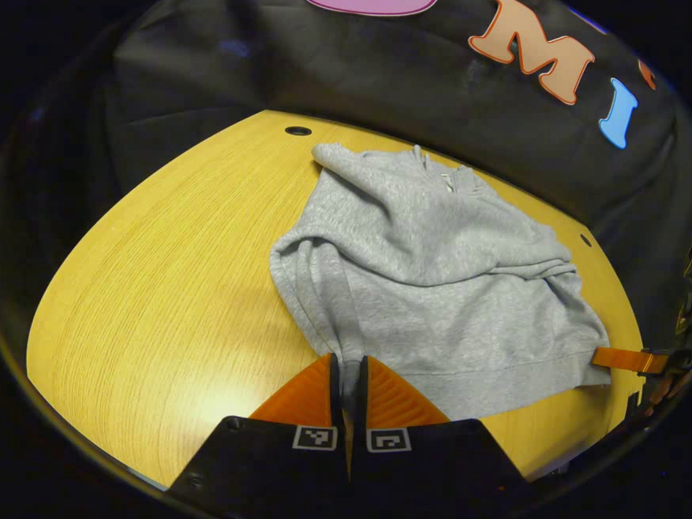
### I'm trying to figure out if the spot at (341, 250) or the spot at (235, 328) is closer to the camera. Which? Use a full sentence.
The spot at (341, 250) and the spot at (235, 328) differ in depth, and the closer of them is the spot at (235, 328).

### What's the distance to the spot at (376, 69) from the camera position? Answer in inches. Use a full sentence.
From where the picture was taken, the spot at (376, 69) is about 13.3 inches away.

### How far is the spot at (341, 250) located from the spot at (161, 263)? Answer in inches. Use a full sentence.
The spot at (341, 250) and the spot at (161, 263) sit about 6.6 inches from each other.

### Could you estimate how far the spot at (148, 281) is from the camera? Answer in inches. Use a full sentence.
The z-distance from the camera to the spot at (148, 281) is 6.7 inches.

